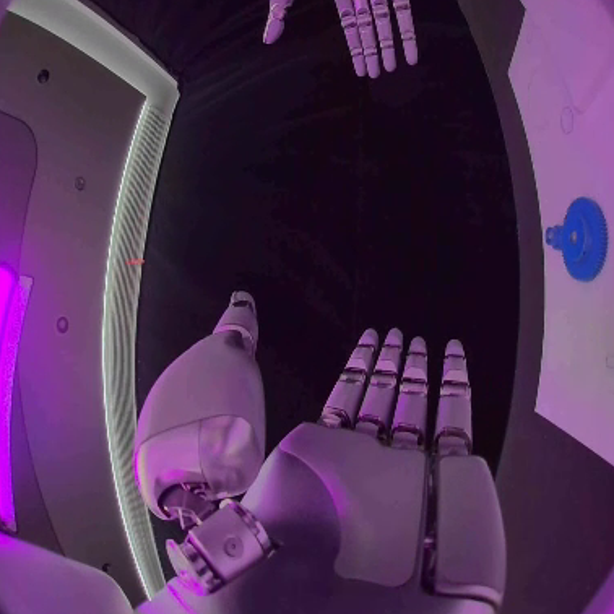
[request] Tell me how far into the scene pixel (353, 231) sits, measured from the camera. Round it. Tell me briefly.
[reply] Roughly 65 cm.
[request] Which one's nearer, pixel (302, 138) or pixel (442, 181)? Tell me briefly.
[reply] Pixel (442, 181) is the nearer one.
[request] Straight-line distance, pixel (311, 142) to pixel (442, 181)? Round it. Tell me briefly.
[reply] About 46 cm.
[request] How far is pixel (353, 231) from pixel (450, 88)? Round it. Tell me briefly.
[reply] roughly 54 cm
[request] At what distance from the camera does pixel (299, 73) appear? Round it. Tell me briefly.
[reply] Roughly 73 cm.
